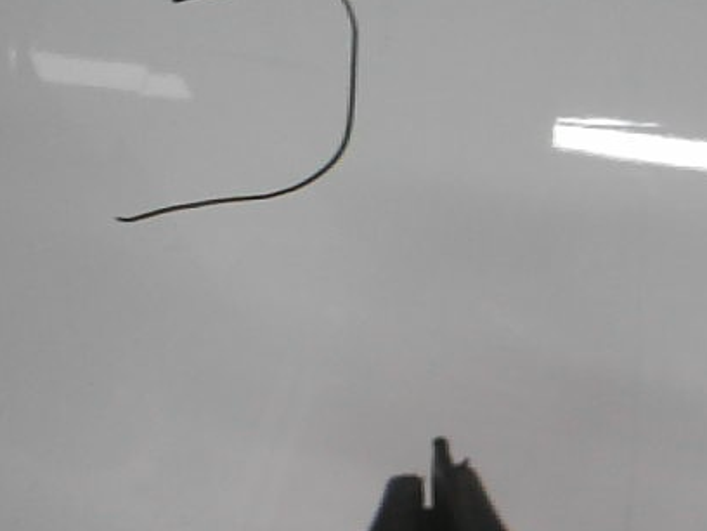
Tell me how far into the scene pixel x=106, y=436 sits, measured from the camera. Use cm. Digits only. 36.7
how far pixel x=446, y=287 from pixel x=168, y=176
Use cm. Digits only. 12.2
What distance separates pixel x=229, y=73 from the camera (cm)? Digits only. 34.3
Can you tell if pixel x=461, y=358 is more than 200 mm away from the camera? yes
